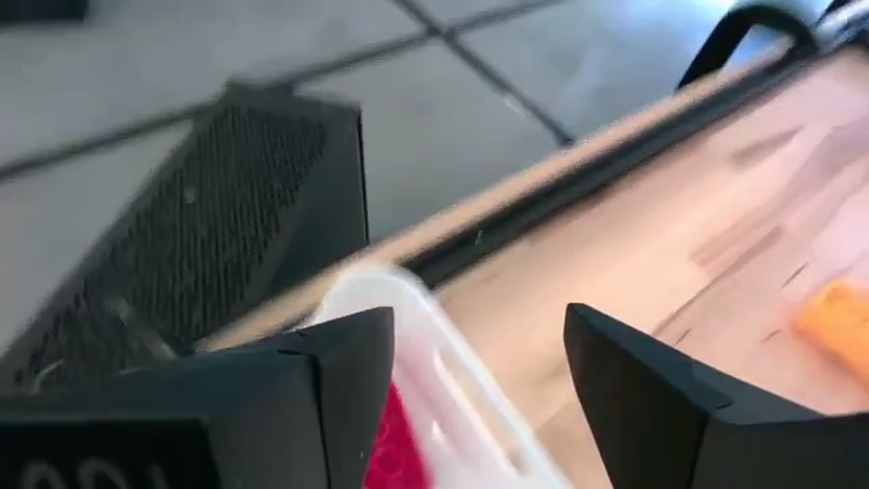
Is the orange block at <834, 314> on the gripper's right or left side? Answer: Right
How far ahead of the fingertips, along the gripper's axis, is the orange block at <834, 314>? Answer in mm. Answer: ~139 mm
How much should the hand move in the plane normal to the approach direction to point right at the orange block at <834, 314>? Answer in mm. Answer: 229 mm to the right, 72 mm down
